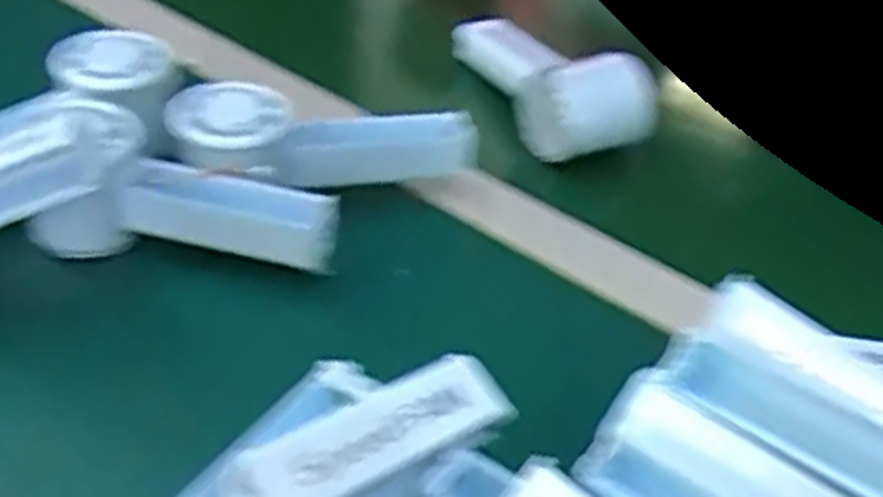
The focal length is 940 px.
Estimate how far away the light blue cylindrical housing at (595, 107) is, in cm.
56.2
